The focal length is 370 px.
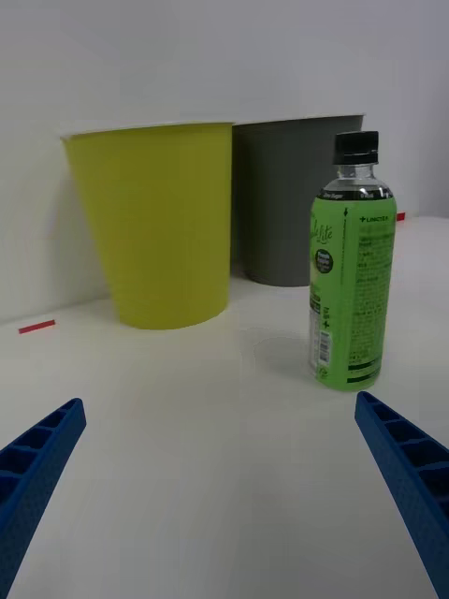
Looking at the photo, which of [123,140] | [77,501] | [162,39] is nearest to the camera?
[77,501]

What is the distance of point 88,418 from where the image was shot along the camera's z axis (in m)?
0.316

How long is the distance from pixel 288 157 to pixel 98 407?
36.3 centimetres

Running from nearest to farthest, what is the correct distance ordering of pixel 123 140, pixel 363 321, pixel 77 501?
pixel 77 501 < pixel 363 321 < pixel 123 140

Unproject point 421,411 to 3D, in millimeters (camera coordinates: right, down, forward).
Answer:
(157, 87, 289)

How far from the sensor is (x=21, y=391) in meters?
0.360

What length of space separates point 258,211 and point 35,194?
299 millimetres

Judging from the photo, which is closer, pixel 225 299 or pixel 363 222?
pixel 363 222

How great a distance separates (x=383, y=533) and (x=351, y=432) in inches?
3.06

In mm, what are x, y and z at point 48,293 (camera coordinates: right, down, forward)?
(-252, -12, 526)

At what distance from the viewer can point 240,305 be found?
503 millimetres

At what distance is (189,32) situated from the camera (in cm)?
51.0

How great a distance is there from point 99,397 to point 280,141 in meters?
0.359

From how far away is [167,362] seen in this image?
1.266 ft

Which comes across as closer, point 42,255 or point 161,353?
point 161,353

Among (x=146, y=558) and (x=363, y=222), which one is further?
(x=363, y=222)

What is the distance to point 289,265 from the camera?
20.90 inches

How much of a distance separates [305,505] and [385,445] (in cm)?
13.3

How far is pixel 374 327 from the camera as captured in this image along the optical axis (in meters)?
0.294

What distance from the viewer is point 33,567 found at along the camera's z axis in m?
0.206

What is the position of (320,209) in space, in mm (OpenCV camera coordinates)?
(72, -69, 274)

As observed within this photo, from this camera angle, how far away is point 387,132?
75.7cm

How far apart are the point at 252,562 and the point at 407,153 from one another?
2.829ft
